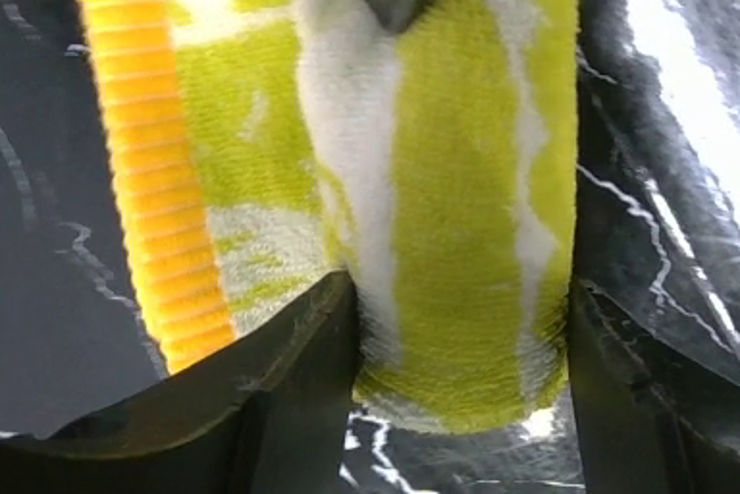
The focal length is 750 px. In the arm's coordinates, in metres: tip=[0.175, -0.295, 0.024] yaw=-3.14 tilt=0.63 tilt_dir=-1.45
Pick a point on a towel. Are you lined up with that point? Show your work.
Towel: pixel (295, 141)
Where the gripper would land if lowered vertically: (461, 303)
Gap right in the image: about -0.032 m
Gap up in the image: about 0.032 m
Image right, in the arm's axes = (cos(yaw), sin(yaw)) = (cos(-3.14), sin(-3.14)) = (-1.000, -0.002)
Image up, in the arm's axes = (-sin(yaw), cos(yaw)) = (0.002, -1.000)
Move = gap right * image right + gap up * image up = -0.032 * (-1.000, -0.002) + 0.032 * (0.002, -1.000) = (0.032, -0.032) m
Target = tip + move = (0.175, -0.295) + (0.032, -0.032) = (0.207, -0.327) m
Length of the move = sqrt(0.032^2 + (-0.032)^2) = 0.045 m
Lined up (within 0.02 m)? 0.045 >= 0.02, so no
